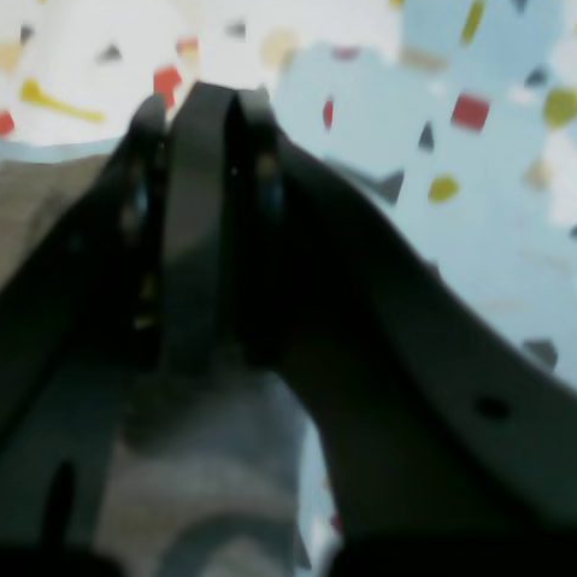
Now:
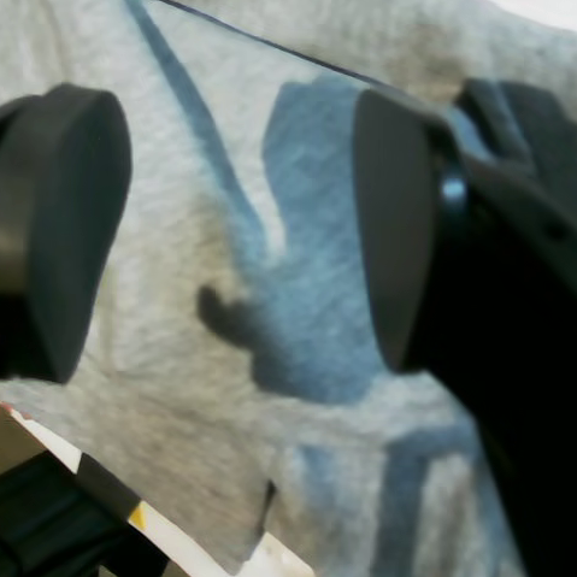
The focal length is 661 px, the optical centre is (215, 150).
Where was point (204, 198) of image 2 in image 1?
out of view
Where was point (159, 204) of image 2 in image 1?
out of view
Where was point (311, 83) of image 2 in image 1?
out of view
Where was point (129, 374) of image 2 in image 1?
out of view
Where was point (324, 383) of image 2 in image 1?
out of view
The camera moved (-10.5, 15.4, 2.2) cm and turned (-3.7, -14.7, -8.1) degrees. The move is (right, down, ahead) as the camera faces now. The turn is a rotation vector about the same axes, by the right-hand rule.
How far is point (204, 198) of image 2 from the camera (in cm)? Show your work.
Same point in image 1: out of view, so can't triangulate
Depth by eye: about 17.6 cm
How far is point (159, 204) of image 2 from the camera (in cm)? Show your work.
Same point in image 1: out of view, so can't triangulate
Depth by eye: about 17.7 cm
